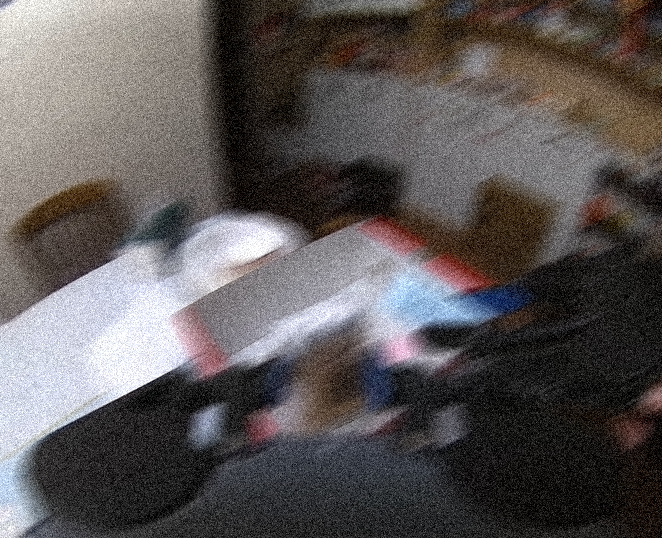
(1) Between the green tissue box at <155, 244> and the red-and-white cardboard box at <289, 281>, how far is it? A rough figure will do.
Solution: Approximately 242 mm
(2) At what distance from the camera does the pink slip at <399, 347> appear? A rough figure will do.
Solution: Approximately 388 mm
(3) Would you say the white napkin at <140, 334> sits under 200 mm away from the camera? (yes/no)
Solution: No
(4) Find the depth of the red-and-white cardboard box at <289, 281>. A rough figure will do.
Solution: Approximately 384 mm
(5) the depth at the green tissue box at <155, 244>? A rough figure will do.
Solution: Approximately 440 mm
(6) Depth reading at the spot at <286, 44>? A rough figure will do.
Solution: Approximately 2260 mm
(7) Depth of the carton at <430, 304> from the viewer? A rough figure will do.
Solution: Approximately 191 mm
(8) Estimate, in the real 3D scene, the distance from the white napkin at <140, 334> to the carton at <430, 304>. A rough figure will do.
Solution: Approximately 393 mm
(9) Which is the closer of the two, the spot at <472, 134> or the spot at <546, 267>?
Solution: The spot at <546, 267>
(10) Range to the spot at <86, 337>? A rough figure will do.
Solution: Approximately 375 mm
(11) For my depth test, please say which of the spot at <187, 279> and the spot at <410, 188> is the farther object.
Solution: The spot at <410, 188>
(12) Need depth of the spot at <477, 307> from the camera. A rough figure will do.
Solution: Approximately 195 mm
